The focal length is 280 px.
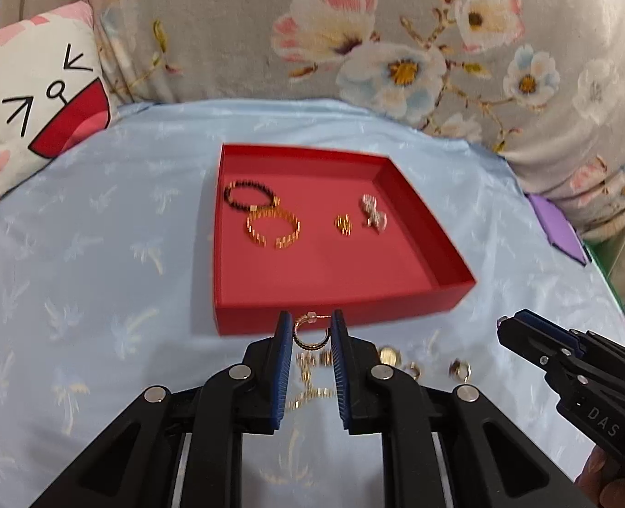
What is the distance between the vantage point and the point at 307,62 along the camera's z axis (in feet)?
1.447

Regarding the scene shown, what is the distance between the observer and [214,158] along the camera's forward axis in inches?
15.11

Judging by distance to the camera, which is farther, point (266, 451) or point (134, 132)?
point (134, 132)

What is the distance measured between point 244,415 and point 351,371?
0.111 ft

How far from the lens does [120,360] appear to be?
6.81 inches

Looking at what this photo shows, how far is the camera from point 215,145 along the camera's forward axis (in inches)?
15.78

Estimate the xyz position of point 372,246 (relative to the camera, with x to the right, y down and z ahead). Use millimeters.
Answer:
(69, -8, 324)

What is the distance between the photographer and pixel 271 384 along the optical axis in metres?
0.073

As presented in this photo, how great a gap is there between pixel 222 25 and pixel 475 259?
1.856 feet

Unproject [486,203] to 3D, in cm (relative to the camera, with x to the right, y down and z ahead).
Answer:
(33.8, -9.5, 46.6)

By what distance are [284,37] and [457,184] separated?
41.4 centimetres

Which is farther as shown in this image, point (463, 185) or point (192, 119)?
point (463, 185)

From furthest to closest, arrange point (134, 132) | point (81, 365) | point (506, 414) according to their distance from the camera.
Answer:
1. point (134, 132)
2. point (506, 414)
3. point (81, 365)

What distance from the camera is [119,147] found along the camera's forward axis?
13.87 inches

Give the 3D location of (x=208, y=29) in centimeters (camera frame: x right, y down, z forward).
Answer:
(-18.5, -39.9, 36.0)

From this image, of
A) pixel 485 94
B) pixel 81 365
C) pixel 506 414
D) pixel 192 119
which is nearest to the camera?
pixel 81 365

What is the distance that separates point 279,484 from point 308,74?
23.41 inches

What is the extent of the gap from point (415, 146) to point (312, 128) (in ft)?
0.676

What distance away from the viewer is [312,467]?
15.6 centimetres

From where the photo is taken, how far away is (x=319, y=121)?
476 mm

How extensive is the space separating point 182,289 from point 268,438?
0.478 ft

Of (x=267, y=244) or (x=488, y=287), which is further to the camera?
(x=488, y=287)

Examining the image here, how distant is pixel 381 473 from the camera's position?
158 mm
